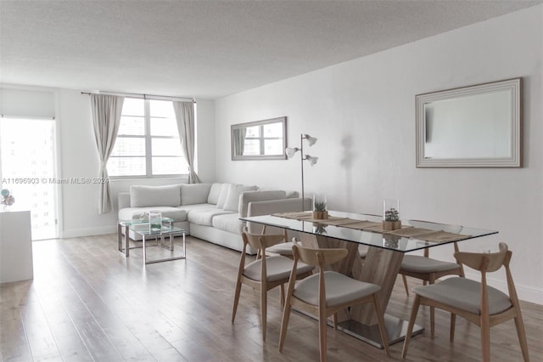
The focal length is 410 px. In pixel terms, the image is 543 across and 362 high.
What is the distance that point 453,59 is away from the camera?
4.00m

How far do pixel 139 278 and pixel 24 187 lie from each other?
3.65m

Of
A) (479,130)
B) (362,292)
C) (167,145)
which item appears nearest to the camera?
(362,292)

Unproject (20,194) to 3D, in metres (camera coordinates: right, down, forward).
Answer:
(-4.07, 0.21, 6.73)

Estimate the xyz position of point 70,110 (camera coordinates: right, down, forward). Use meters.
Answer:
(-3.35, -1.17, 6.91)

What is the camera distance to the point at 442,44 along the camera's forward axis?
4090 mm

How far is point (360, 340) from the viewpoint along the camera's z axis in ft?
9.10

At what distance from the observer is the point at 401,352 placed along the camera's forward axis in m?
2.59

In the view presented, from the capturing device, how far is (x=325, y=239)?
313cm

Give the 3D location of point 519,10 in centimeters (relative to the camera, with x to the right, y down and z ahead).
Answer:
(209, -143, 350)

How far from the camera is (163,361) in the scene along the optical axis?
252 cm

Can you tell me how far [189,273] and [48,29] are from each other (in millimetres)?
2773

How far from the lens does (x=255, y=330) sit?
9.71 ft

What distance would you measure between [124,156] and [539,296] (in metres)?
6.52

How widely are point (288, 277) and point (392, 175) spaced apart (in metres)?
2.25

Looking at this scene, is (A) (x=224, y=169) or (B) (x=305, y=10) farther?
(A) (x=224, y=169)

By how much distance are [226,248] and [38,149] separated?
3.66 meters

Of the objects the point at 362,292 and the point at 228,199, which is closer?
the point at 362,292

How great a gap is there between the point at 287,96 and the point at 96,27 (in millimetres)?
3049

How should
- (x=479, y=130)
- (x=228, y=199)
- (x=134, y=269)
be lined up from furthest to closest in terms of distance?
(x=228, y=199), (x=134, y=269), (x=479, y=130)

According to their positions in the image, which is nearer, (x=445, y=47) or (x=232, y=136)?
(x=445, y=47)

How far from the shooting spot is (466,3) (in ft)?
11.0

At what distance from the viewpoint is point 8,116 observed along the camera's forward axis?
255 inches
